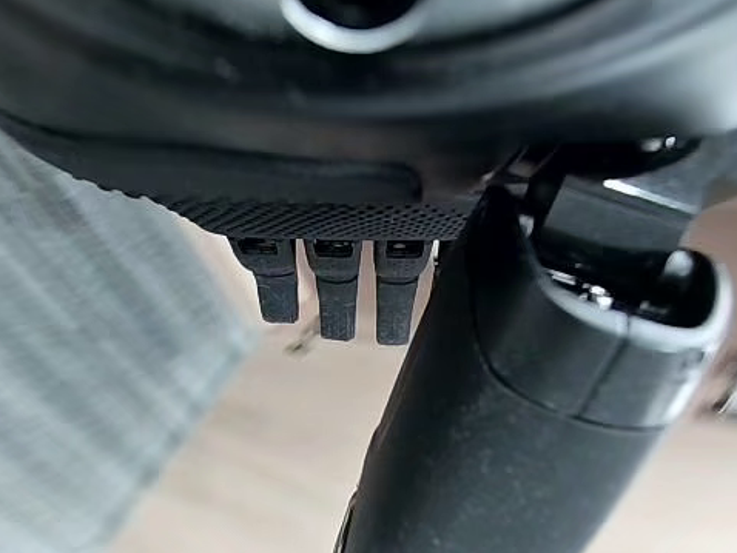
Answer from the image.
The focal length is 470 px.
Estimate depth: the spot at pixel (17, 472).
55.9 cm
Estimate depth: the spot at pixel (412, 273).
14.5 cm
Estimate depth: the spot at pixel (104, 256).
62.5 cm
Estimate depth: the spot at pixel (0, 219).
54.2 cm
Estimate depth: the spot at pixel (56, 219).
58.4 cm
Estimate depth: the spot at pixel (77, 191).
60.0 cm
